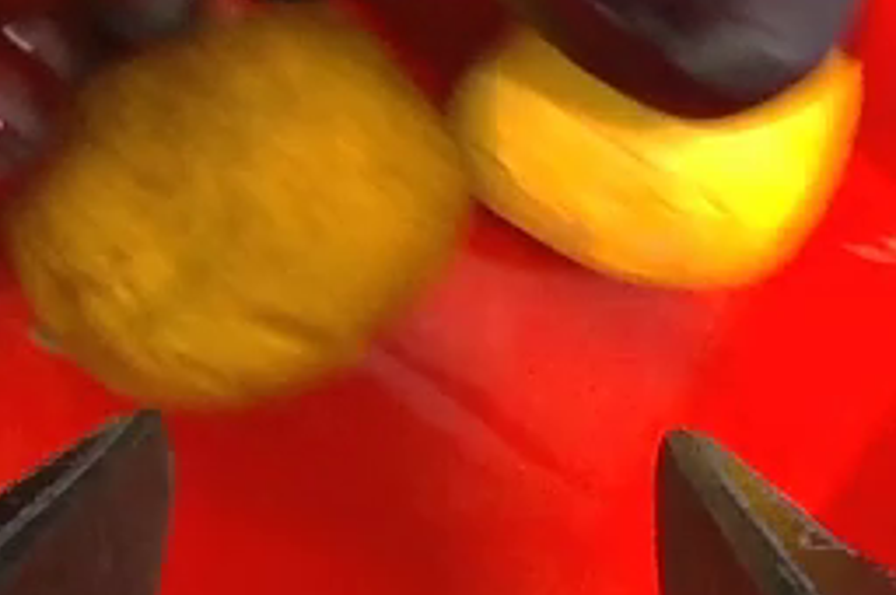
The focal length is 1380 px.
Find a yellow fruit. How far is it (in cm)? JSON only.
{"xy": [253, 194], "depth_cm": 19.1}
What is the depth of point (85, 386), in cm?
22.5
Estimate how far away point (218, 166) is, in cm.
19.0
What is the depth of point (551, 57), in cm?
20.1
